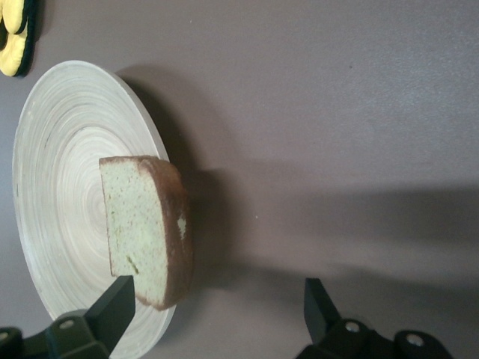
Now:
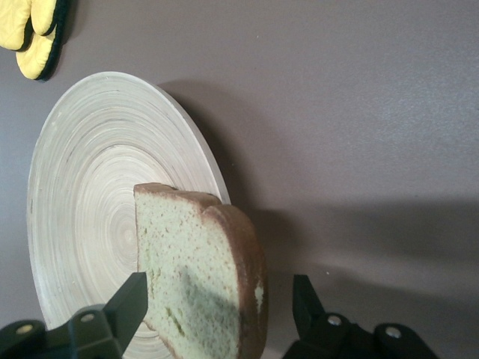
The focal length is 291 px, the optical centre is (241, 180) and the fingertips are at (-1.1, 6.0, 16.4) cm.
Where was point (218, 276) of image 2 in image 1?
[152, 215]
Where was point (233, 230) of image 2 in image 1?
[158, 175]
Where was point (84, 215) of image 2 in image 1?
[65, 194]
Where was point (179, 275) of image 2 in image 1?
[131, 224]
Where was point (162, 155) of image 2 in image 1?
[121, 131]
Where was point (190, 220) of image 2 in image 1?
[133, 175]
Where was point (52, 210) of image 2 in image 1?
[36, 192]
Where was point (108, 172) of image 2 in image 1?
[80, 153]
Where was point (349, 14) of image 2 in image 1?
out of view
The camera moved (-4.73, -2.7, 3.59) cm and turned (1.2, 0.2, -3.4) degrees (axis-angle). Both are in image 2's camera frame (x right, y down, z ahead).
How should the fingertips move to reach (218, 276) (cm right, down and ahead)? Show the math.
Match in image 1: (152, 215)
Lens distortion: small
Without the rotation = (152, 215) rotated by (-1.2, -0.2, 3.4) degrees = (149, 216)
Parallax in x = 149 - 218 = -69 px
Pixels from centre = 149 - 241 = -92 px
Depth = (focal length · move right - pixels from centre · move ahead) / parallax = (291 · (-4.73) - (-92) · 3.59) / (-69) = (-1376.43 - (-330.28)) / (-69) = -1046.15 / (-69) = 15.2 cm
Right of the camera = (x - centre x) · depth / focal length = (218 - 241) · 15.2 / 291 = -1.2 cm
Down from the camera = (y - centre y) · depth / focal length = (276 - 180) · 15.2 / 291 = 5.0 cm
Offset = (right, down, depth) - fingertips = (-1.2, 5.0, 15.2) - (-1.1, 6.0, 16.4) = (-0.1, -1.0, -1.2) cm
Is that point where the fingertips would close? maybe
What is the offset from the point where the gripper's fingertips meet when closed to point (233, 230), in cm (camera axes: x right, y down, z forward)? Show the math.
Match in image 1: (158, 175)
Lens distortion: small
Without the rotation = (158, 175) rotated by (-1.2, -0.2, 3.4) degrees = (157, 176)
Parallax in x = 157 - 233 = -76 px
Pixels from centre = 157 - 241 = -84 px
Depth = (focal length · move right - pixels from centre · move ahead) / parallax = (291 · (-4.73) - (-84) · 3.59) / (-76) = (-1376.43 - (-301.56)) / (-76) = -1074.87 / (-76) = 14.1 cm
Right of the camera = (x - centre x) · depth / focal length = (233 - 241) · 14.1 / 291 = -0.4 cm
Down from the camera = (y - centre y) · depth / focal length = (230 - 180) · 14.1 / 291 = 2.4 cm
Offset = (right, down, depth) - fingertips = (-0.4, 2.4, 14.1) - (-1.1, 6.0, 16.4) = (0.7, -3.6, -2.3) cm
Is that point where the fingertips would close? no
